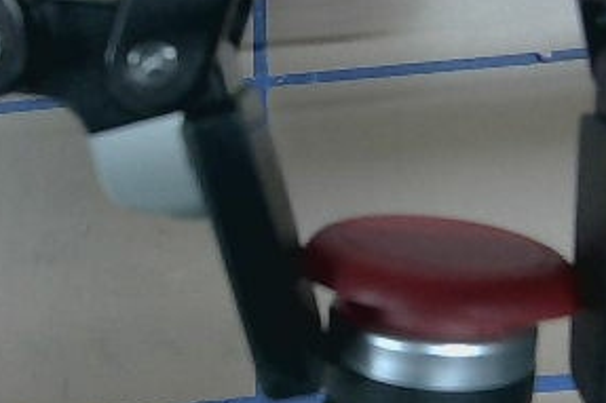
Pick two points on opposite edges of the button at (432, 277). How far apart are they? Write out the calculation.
True size ≈ 3.7 cm
Opposite edges: (309, 277), (575, 277)
Size in pixels = 575 - 309 = 266 px
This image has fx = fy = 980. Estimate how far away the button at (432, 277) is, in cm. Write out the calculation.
Distance from the camera = focal length · true size / size in pixels = 980 · 3.7 / 266 = 13.6 cm
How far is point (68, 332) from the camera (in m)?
0.61
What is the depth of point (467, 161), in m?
0.64
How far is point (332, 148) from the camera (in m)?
0.66
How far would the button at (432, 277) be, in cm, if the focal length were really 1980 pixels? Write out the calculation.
Distance from the camera = focal length · true size / size in pixels = 1980 · 3.7 / 266 = 27.5 cm
